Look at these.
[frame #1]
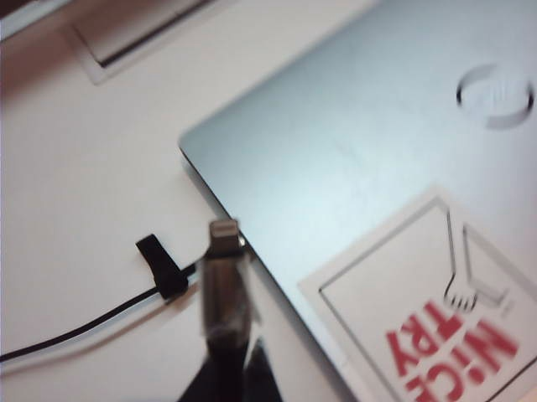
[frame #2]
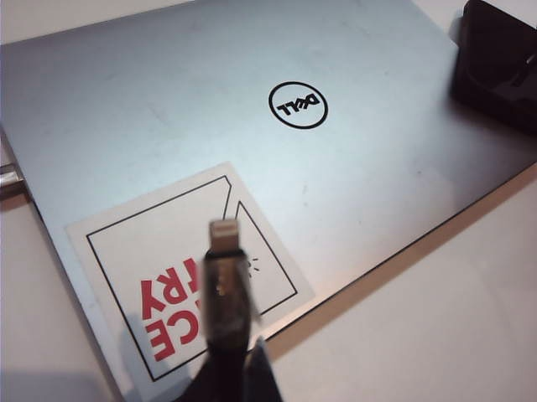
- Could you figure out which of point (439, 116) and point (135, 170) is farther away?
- From the camera's viewpoint, the farther of point (439, 116) and point (135, 170) is point (439, 116).
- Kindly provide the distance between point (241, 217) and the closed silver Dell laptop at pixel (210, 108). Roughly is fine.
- A string stretched from point (241, 217) to the closed silver Dell laptop at pixel (210, 108) would measure 77 millimeters.
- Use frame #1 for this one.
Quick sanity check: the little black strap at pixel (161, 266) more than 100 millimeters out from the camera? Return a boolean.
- True
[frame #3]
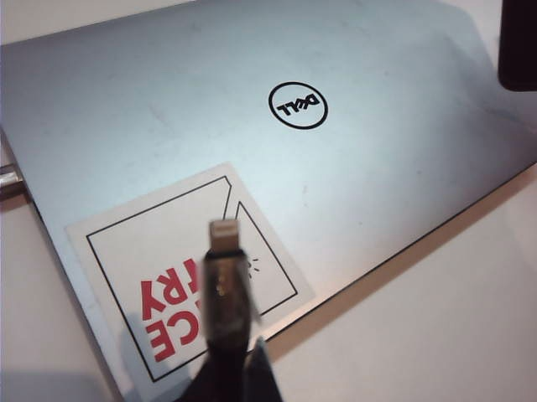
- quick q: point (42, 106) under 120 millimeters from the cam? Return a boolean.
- False
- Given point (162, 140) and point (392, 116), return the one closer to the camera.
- Looking at point (162, 140) and point (392, 116), the camera sits closer to point (162, 140).
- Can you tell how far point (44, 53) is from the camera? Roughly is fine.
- The distance between the camera and point (44, 53) comes out to 234 millimeters.
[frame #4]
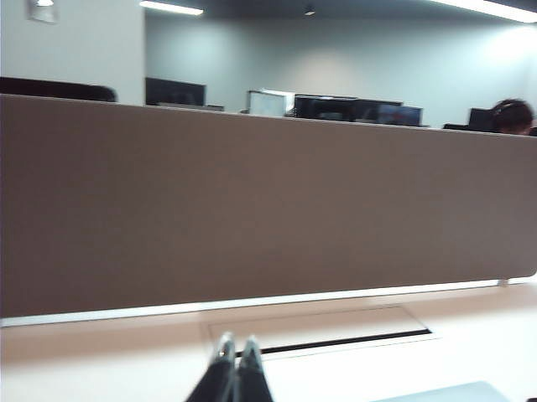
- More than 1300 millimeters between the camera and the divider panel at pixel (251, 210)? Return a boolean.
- False
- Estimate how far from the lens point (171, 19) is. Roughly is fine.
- The depth at point (171, 19) is 3782 millimeters.
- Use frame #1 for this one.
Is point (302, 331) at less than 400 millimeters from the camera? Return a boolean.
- True
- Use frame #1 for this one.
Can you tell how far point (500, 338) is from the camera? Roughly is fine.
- The photo places point (500, 338) at a depth of 163 millimeters.
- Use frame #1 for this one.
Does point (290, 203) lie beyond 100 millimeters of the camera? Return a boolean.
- True
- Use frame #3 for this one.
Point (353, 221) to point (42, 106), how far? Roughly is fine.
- The 3D distance between point (353, 221) and point (42, 106) comes to 188 millimeters.
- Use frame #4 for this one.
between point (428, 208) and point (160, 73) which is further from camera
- Of point (428, 208) and point (160, 73), the one farther from the camera is point (160, 73).
